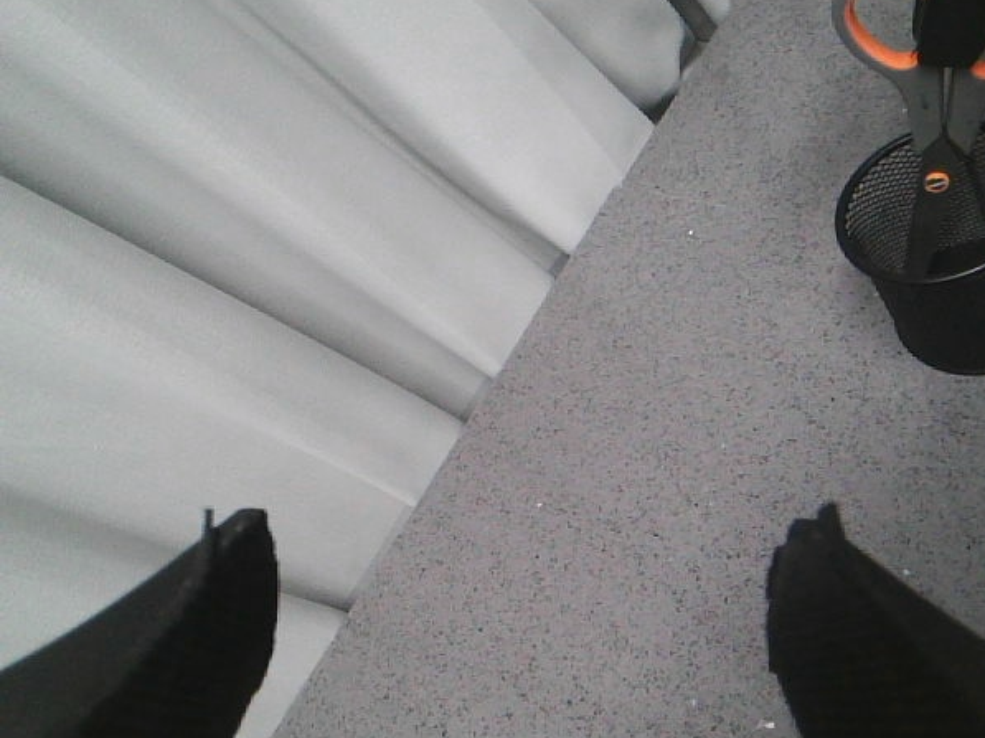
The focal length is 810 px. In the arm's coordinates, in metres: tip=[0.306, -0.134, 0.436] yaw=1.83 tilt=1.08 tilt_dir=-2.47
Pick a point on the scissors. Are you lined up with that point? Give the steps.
Scissors: pixel (947, 99)
Going straight down, the gripper lands: below the picture
Gap right in the picture ≈ 0.076 m
Gap up in the picture ≈ 0.231 m
Picture right, in the arm's axes = (cos(yaw), sin(yaw)) = (cos(1.83), sin(1.83)) = (-0.256, 0.967)
Picture up, in the arm's axes = (-sin(yaw), cos(yaw)) = (-0.967, -0.256)
Move = gap right · picture right + gap up · picture up = 0.076 · (-0.256, 0.967) + 0.231 · (-0.967, -0.256) = (-0.243, 0.014) m
Goal = tip + move = (0.306, -0.134) + (-0.243, 0.014) = (0.063, -0.120) m
Distance to move = √((-0.243)² + 0.014²) = 0.243 m
Lined up (within 0.02 m)? 0.243 ≥ 0.02, so no
